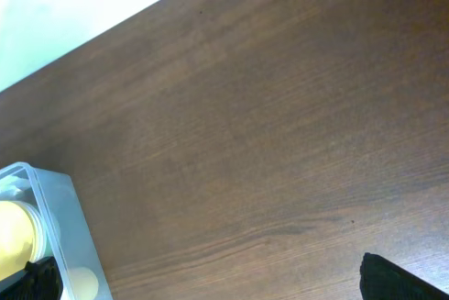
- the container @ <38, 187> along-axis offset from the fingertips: 284 millimeters
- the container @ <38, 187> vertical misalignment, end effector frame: 128 millimeters down
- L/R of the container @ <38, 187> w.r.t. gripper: left
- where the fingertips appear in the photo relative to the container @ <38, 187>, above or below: below
